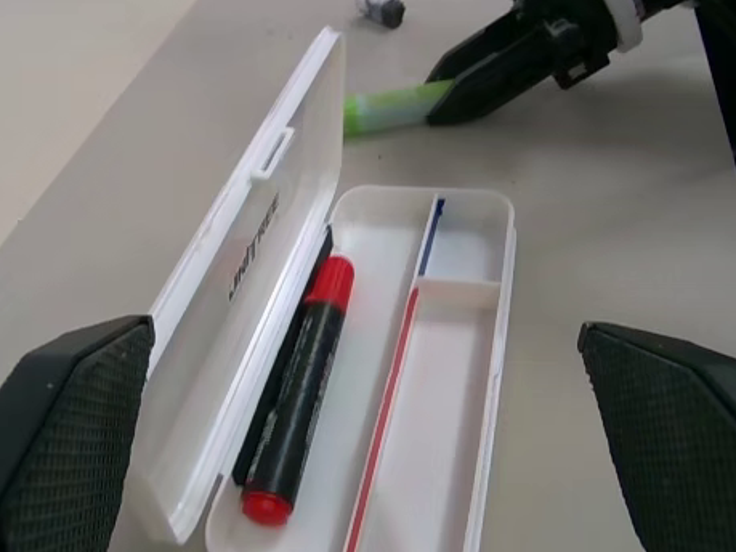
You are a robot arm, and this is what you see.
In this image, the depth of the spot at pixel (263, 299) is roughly 25.1 cm.
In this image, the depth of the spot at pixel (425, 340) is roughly 26.0 cm.
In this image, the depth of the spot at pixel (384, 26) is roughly 46.1 cm.
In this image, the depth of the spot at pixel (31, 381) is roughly 6.9 cm.
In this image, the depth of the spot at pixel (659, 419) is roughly 8.2 cm.
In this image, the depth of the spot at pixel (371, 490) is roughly 21.4 cm.
